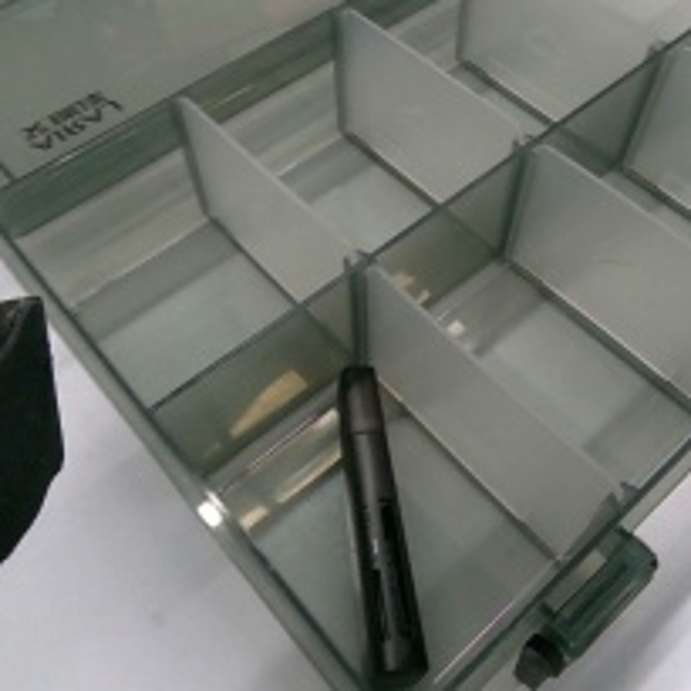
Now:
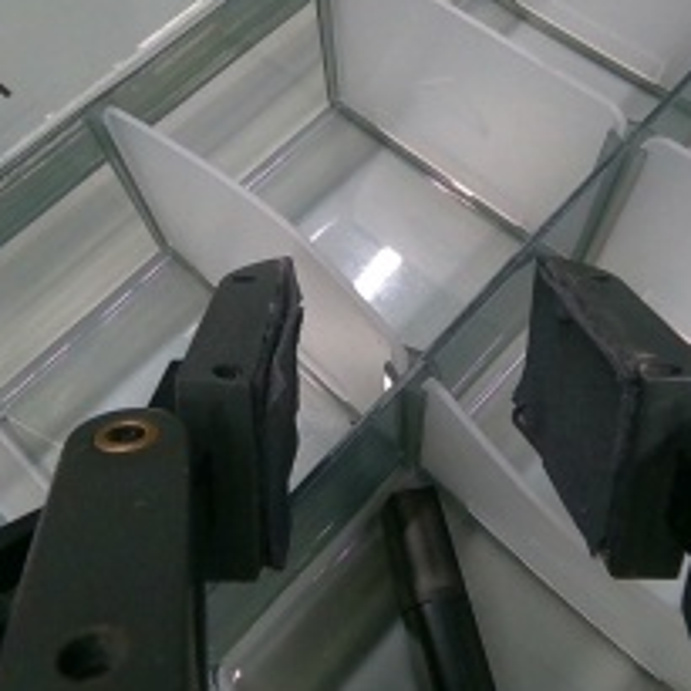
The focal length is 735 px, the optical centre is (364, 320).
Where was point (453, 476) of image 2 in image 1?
[389, 357]
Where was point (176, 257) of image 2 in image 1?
[214, 222]
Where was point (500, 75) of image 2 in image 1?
[449, 105]
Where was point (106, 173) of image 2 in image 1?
[170, 162]
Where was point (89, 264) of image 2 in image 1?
[150, 221]
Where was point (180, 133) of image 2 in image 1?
[227, 140]
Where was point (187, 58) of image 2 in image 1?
[240, 76]
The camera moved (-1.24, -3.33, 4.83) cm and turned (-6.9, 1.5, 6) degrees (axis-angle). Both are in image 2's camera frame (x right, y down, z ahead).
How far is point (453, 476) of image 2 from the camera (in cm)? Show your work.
Match in image 1: (389, 357)
Lens distortion: small
Without the rotation = (389, 357) rotated by (6.9, -1.5, -6) degrees = (369, 267)
Shift in y = 267 - 476 = -209 px
Pixels from centre = 267 - 320 = -53 px
Depth = (focal length * move down - pixels from centre * move ahead) / shift = (735 * (-3.33) - (-53) * 4.83) / (-209) = (-2447.55 - (-255.99)) / (-209) = -2191.56 / (-209) = 10.5 cm
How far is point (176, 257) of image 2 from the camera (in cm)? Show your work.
Match in image 1: (214, 222)
Lens distortion: small
Without the rotation = (214, 222) rotated by (6.9, -1.5, -6) degrees = (176, 147)
Shift in y = 147 - 257 = -110 px
Pixels from centre = 147 - 320 = -173 px
Depth = (focal length * move down - pixels from centre * move ahead) / shift = (735 * (-3.33) - (-173) * 4.83) / (-110) = (-2447.55 - (-835.59)) / (-110) = -1611.96 / (-110) = 14.7 cm
